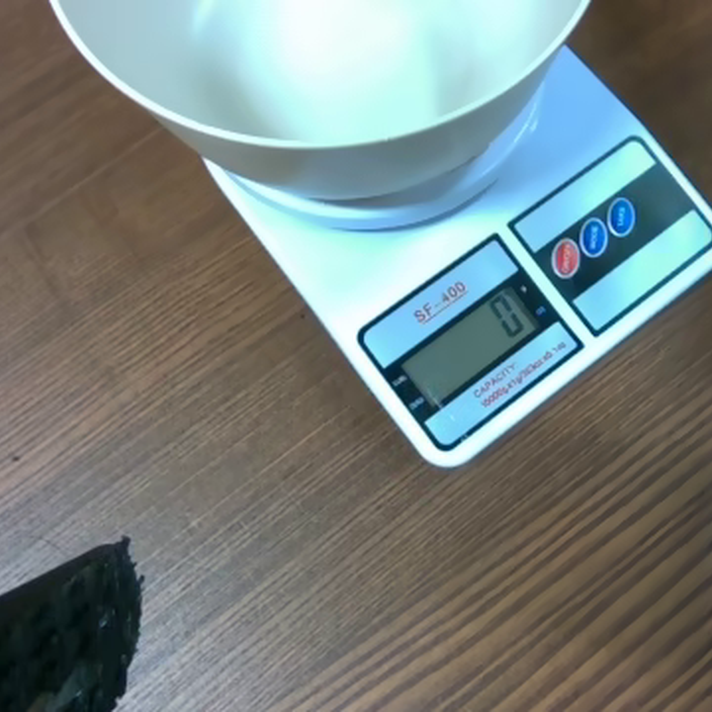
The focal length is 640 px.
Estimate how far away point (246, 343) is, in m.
0.261
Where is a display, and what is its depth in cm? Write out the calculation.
Pixel: (497, 325)
Endpoints: (418, 386), (523, 305)
Size in the image = sqrt((523 - 418)**2 + (386 - 305)**2) = 133 px
Physical size ~ 5.1 cm
Depth = focal length * physical size / size in the image = 640 * 5.1 / 133 = 24.5 cm
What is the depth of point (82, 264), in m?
0.269
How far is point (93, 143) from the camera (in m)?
0.282
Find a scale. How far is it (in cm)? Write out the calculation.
Pixel: (479, 277)
Endpoints: (324, 323), (615, 99)
Size in the image = sqrt((615 - 324)**2 + (323 - 99)**2) = 367 px
Physical size ~ 15.0 cm
Depth = focal length * physical size / size in the image = 640 * 15.0 / 367 = 26.2 cm
